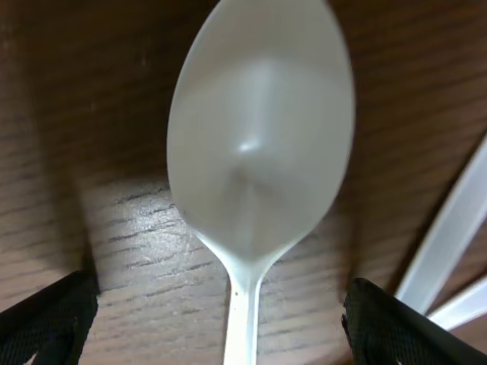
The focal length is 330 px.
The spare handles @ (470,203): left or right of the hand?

Pretty sure it's right.

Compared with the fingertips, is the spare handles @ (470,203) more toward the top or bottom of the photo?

The spare handles @ (470,203) is closer to the top edge than the fingertips.

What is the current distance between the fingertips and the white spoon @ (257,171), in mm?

Around 42 millimeters, I'd say.

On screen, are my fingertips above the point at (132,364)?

Yes.

